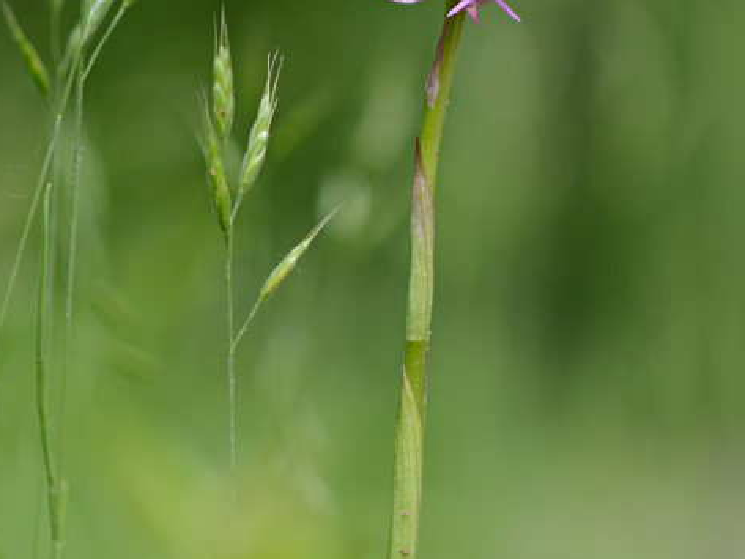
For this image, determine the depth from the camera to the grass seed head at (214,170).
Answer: 348 mm
